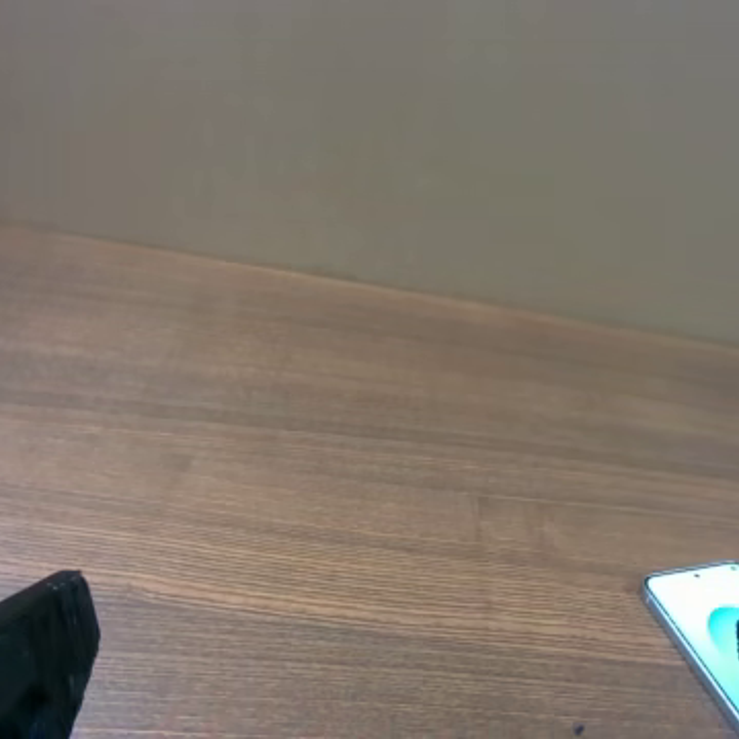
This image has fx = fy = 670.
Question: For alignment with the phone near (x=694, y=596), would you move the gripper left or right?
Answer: Right.

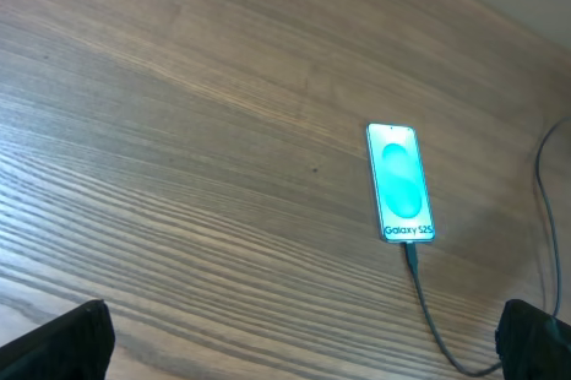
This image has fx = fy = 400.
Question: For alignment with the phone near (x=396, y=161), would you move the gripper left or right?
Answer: Right.

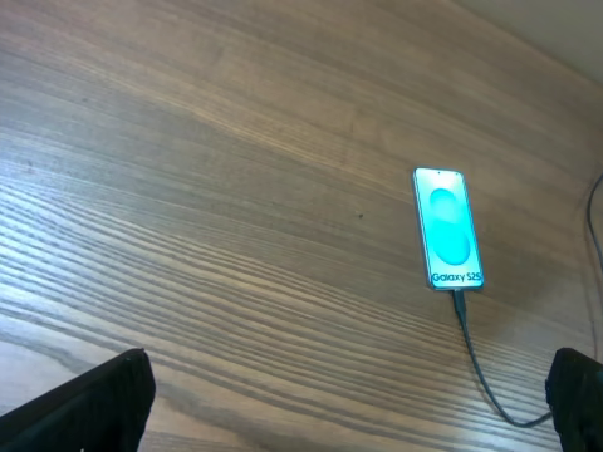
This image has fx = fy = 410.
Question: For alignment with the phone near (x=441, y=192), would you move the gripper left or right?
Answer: Right.

